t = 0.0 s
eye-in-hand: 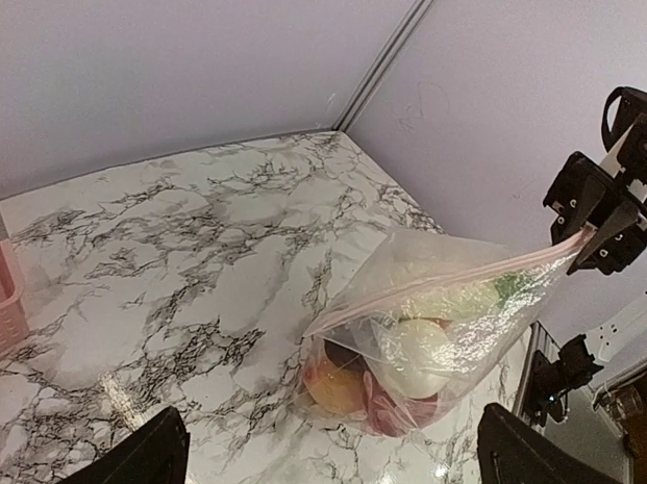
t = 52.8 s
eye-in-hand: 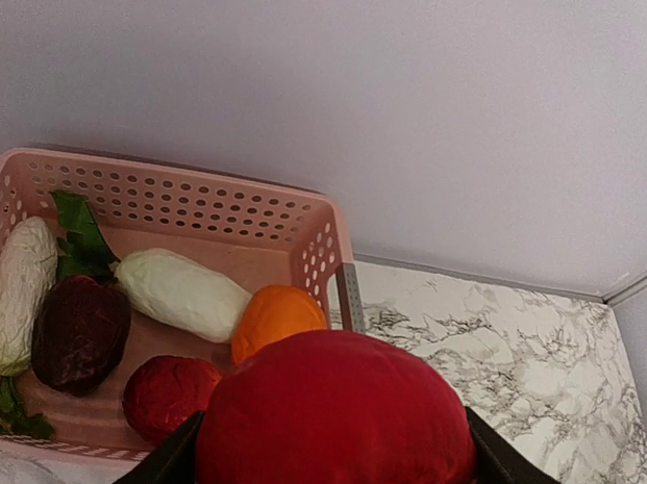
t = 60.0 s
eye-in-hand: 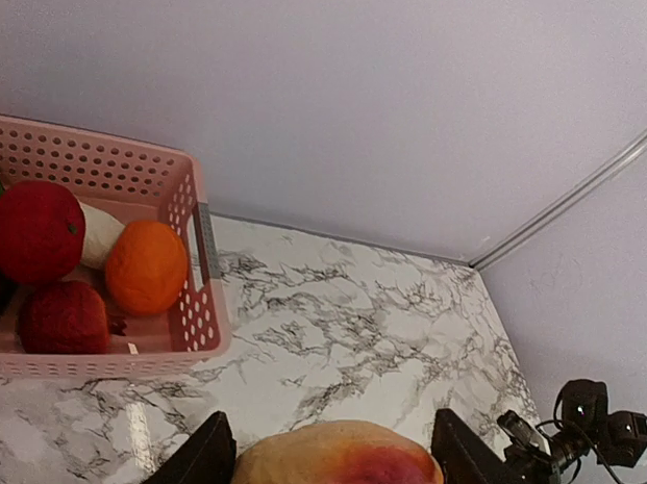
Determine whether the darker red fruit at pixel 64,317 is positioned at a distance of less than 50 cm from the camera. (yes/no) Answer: yes
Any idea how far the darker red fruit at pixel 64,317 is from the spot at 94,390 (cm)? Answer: 8.3
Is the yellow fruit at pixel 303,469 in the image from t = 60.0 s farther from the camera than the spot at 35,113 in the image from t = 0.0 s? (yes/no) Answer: no
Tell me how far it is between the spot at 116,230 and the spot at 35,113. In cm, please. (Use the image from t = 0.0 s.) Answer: 18.4
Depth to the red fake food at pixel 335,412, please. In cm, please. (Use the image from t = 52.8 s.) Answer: 6.2
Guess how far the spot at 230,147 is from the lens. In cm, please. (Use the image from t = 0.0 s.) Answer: 61.2
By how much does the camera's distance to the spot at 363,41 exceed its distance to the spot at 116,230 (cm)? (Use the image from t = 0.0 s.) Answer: 30.0
